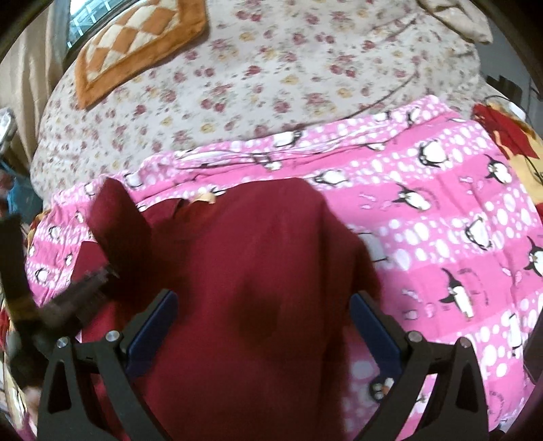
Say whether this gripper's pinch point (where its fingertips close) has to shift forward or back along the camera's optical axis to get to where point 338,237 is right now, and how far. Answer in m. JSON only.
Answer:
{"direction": "forward", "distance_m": 0.032}

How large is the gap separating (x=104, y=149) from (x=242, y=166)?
1.262ft

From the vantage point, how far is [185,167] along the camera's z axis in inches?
13.97

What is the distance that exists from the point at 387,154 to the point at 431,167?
0.249 ft

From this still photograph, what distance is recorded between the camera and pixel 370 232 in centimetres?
20.1

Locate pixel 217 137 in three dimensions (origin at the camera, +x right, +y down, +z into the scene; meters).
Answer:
(-0.079, -0.167, 0.337)

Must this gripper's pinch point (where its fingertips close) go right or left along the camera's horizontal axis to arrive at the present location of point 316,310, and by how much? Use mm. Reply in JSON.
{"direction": "right", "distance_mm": 37}

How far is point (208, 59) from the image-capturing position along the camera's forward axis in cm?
29.8

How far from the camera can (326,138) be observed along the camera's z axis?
0.304 meters

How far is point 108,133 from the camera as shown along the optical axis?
0.369 m

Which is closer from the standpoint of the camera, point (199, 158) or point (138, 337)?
point (138, 337)

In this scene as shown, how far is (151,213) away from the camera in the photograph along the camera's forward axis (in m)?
0.325

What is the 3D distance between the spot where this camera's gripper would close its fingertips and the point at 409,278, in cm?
13.7

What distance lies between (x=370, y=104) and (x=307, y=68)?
5.24 inches

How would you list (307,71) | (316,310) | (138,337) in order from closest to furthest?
(138,337)
(316,310)
(307,71)

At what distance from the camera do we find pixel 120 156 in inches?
15.04

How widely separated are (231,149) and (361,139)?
0.220m

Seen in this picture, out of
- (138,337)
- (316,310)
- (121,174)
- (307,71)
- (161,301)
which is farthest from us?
(121,174)

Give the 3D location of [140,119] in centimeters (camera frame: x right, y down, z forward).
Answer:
(-26.7, -24.6, 35.0)

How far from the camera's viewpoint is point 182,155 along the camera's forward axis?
13.76 inches

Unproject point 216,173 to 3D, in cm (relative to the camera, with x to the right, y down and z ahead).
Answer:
(-8.2, -10.6, 35.9)

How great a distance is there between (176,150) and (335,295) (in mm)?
367

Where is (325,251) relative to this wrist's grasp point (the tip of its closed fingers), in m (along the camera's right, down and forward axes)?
(0.049, -0.021, 0.030)

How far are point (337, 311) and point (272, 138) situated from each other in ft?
0.952

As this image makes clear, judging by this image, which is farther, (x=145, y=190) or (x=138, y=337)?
(x=145, y=190)

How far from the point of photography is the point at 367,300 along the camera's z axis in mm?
91
